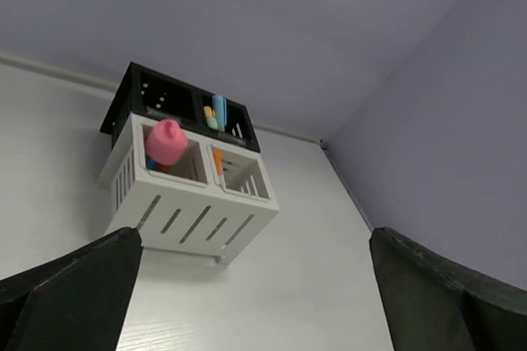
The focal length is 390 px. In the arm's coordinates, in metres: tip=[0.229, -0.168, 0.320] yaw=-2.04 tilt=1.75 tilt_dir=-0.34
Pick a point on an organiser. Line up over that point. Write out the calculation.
Organiser: at (199, 220)
Where the gripper would land: below the image
Error right in the image ≈ 0.053 m
Error up in the image ≈ 0.238 m
Image right, in the arm's axes = (cos(yaw), sin(yaw)) = (cos(-2.04), sin(-2.04)) = (-0.452, -0.892)
Image up, in the arm's axes = (-sin(yaw), cos(yaw)) = (0.892, -0.452)
Move = error right · image right + error up · image up = 0.053 · (-0.452, -0.892) + 0.238 · (0.892, -0.452) = (0.188, -0.155) m
Goal = tip + move = (0.229, -0.168) + (0.188, -0.155) = (0.417, -0.323) m
Distance to move = √(0.188² + (-0.155)²) = 0.244 m
Already lined up (within 0.02 m)? 0.244 ≥ 0.02, so no
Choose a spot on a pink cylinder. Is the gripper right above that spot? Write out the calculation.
Pink cylinder: at (165, 144)
Where the gripper would land: below the image
Error right in the image ≈ -0.024 m
Error up in the image ≈ 0.259 m
Image right, in the arm's axes = (cos(yaw), sin(yaw)) = (cos(-2.04), sin(-2.04)) = (-0.452, -0.892)
Image up, in the arm's axes = (-sin(yaw), cos(yaw)) = (0.892, -0.452)
Move = error right · image right + error up · image up = -0.024 · (-0.452, -0.892) + 0.259 · (0.892, -0.452) = (0.242, -0.096) m
Goal = tip + move = (0.229, -0.168) + (0.242, -0.096) = (0.471, -0.264) m
Distance to move = √(0.242² + (-0.096)²) = 0.260 m
Lined up (within 0.02 m)? 0.260 ≥ 0.02, so no
